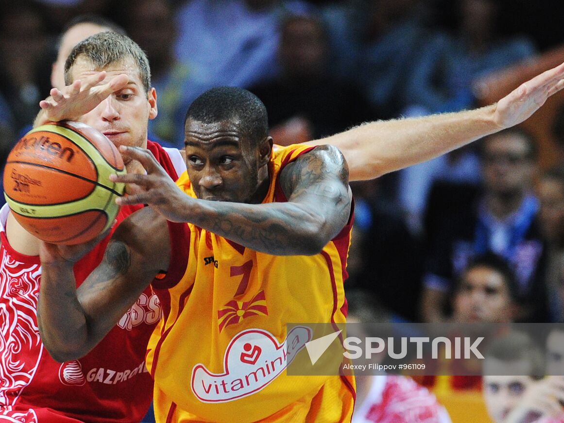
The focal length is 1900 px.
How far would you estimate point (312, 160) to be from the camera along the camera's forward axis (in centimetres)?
698

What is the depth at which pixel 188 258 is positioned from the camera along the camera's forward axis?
7.05m

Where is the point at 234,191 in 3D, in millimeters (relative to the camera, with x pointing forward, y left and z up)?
(6713, 168, 72)

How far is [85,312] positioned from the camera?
6.77 meters

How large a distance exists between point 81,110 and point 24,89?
11253 mm

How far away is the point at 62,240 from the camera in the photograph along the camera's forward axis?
6.39m

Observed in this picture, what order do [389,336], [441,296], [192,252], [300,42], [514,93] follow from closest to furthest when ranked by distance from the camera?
1. [192,252]
2. [514,93]
3. [389,336]
4. [441,296]
5. [300,42]

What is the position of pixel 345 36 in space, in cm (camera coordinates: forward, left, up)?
(1840, -61, 169)

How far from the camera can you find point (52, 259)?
6.57 meters

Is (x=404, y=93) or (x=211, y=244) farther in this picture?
(x=404, y=93)

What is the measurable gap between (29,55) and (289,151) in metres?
11.1

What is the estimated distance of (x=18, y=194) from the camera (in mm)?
6355

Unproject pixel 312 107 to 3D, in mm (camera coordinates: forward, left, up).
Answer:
(17207, -272, 944)

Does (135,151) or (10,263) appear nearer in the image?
(135,151)

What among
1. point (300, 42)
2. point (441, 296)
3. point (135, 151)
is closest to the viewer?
point (135, 151)

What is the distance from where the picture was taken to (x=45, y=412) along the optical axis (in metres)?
7.62

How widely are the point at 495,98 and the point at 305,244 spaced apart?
9.84 meters

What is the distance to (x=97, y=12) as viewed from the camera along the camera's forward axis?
61.3 feet

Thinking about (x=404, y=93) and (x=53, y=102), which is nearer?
(x=53, y=102)

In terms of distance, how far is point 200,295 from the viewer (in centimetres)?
716

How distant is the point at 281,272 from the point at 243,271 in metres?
0.15

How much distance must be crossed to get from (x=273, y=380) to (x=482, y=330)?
17.5 feet

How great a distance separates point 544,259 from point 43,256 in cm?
804
